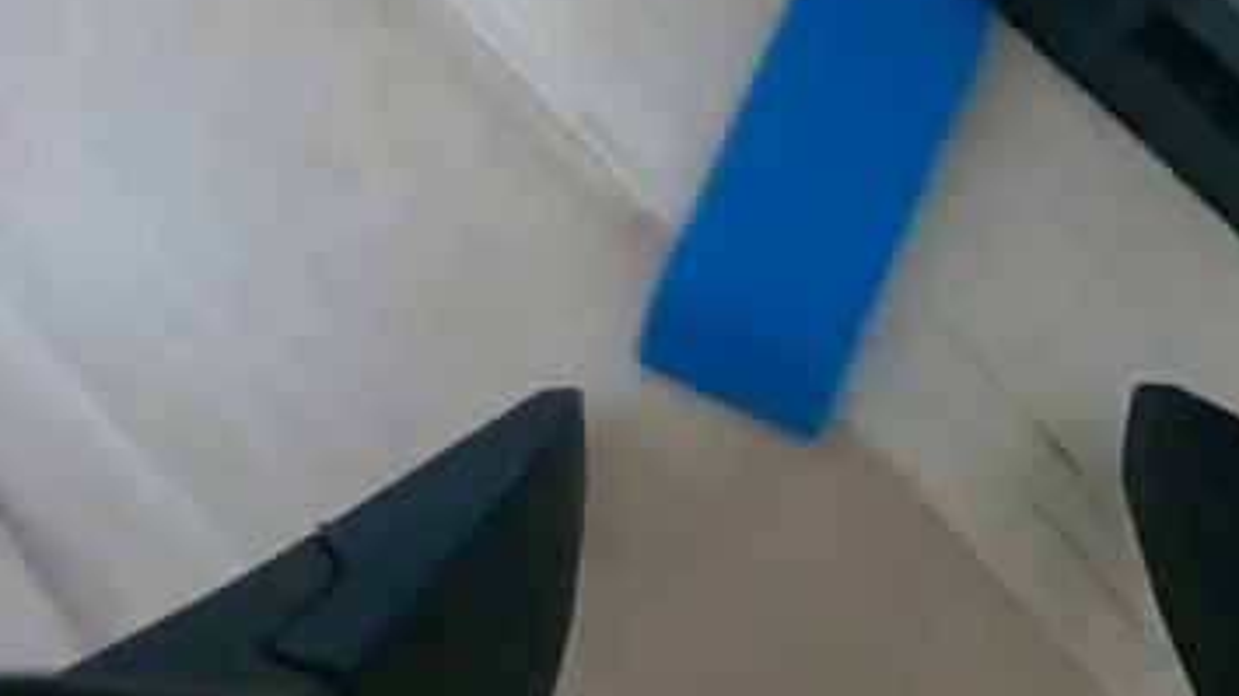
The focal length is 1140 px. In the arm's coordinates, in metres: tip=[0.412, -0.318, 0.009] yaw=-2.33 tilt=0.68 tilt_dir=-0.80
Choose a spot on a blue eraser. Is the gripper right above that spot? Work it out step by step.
Blue eraser: at (817, 183)
Going straight down, the gripper lands at: (863, 450)
Offset right in the picture ≈ -0.004 m
Offset up in the picture ≈ 0.026 m
Picture right, in the arm's axes = (cos(yaw), sin(yaw)) = (cos(-2.33), sin(-2.33)) = (-0.688, -0.725)
Picture up, in the arm's axes = (-sin(yaw), cos(yaw)) = (0.725, -0.688)
Move = offset right * picture right + offset up * picture up = -0.004 * (-0.688, -0.725) + 0.026 * (0.725, -0.688) = (0.022, -0.015) m
New position = tip + move = (0.412, -0.318) + (0.022, -0.015) = (0.434, -0.333) m
Distance to move = sqrt(0.022^2 + (-0.015)^2) = 0.027 m
Lined up (within 0.02 m)? 0.027 >= 0.02, so no
